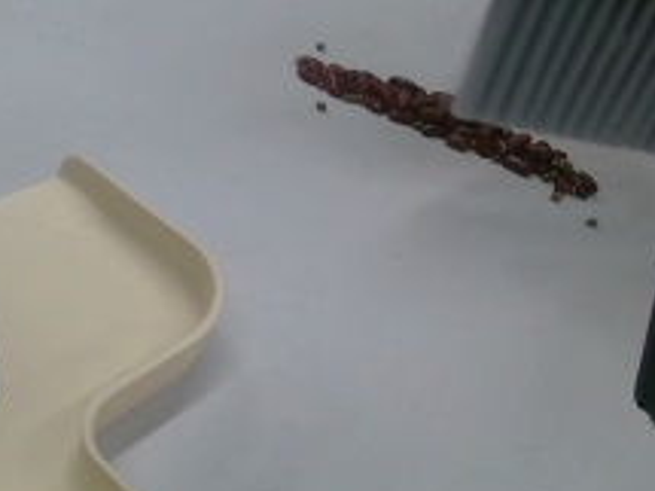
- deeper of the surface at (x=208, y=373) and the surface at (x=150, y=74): The surface at (x=150, y=74)
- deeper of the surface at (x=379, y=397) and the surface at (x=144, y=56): The surface at (x=144, y=56)
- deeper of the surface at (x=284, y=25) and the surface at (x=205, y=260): The surface at (x=284, y=25)
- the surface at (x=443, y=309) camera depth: 10.0 inches
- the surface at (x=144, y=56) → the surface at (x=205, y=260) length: 7.5 inches
